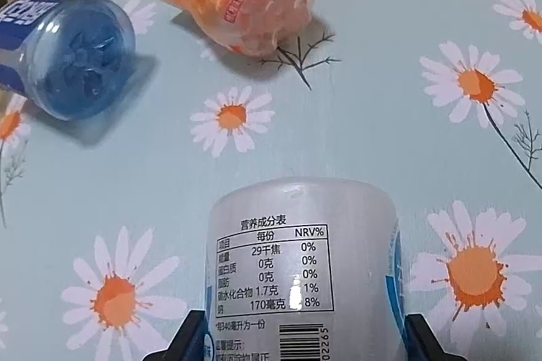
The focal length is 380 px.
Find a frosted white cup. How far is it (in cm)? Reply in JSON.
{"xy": [304, 350], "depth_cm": 8.4}
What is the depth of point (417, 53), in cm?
18.7
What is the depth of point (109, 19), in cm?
15.3
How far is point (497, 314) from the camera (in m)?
0.139
